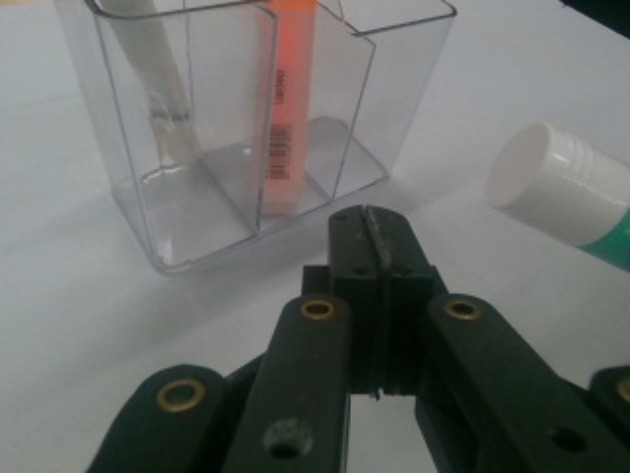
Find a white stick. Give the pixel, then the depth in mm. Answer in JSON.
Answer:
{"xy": [160, 83], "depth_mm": 105}

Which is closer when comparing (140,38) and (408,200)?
(140,38)

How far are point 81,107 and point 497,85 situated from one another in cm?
27.0

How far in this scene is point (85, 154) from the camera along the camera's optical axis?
200mm

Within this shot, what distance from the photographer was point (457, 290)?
183mm

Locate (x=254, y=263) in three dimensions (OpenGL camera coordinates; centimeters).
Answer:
(-2.5, -1.1, -17.7)

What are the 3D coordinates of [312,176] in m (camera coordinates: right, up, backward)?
(-0.001, 0.025, -0.176)

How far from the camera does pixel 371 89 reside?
15.8cm

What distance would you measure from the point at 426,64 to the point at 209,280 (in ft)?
0.40

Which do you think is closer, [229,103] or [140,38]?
[140,38]

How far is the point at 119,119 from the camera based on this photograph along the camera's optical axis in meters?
0.11

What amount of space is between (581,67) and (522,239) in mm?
232

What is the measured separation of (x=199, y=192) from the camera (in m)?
0.14

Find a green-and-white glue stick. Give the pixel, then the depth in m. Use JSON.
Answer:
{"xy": [591, 198], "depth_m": 0.102}

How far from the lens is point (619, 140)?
28.5cm

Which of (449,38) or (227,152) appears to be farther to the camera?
(449,38)

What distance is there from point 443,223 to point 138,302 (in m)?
0.14

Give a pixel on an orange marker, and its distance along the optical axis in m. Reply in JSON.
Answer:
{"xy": [288, 109], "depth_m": 0.139}

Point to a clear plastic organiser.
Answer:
[197, 211]

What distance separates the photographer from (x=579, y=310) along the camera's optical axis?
186mm

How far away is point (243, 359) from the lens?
0.15 m
